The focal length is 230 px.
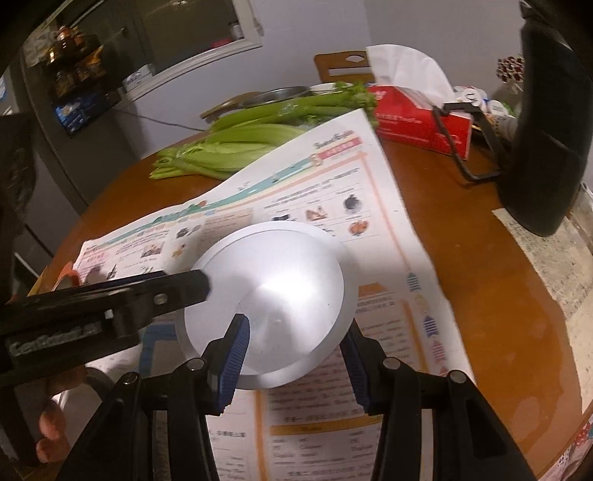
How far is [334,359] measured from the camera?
5.27 inches

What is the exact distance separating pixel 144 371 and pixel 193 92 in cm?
136.2

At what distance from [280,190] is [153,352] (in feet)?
0.694

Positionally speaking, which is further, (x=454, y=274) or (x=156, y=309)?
(x=454, y=274)

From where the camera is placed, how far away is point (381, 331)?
14.1 centimetres

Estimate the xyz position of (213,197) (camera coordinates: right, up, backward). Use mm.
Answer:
(-111, 59, -295)

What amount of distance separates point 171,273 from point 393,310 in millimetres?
213

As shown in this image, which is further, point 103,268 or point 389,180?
point 103,268

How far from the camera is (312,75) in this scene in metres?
1.075

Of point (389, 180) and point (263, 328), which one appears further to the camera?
point (389, 180)

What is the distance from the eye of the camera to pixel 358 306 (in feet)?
0.517

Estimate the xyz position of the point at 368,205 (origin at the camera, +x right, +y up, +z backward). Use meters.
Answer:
(0.070, 0.036, -0.220)

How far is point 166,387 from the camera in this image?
6.1 centimetres

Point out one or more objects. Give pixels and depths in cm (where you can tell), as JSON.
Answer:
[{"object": "printed newspaper sheet", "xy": [373, 207], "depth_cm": 21.7}, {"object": "red cardboard tissue box", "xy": [423, 120], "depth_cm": 26.1}, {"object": "upturned bowl", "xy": [269, 294], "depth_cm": 15.5}, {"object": "table", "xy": [498, 294]}]

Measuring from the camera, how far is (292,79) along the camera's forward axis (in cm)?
107.8

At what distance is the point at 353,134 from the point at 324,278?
151mm

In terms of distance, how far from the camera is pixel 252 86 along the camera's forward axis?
1071 mm

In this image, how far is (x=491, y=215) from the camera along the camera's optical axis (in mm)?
191
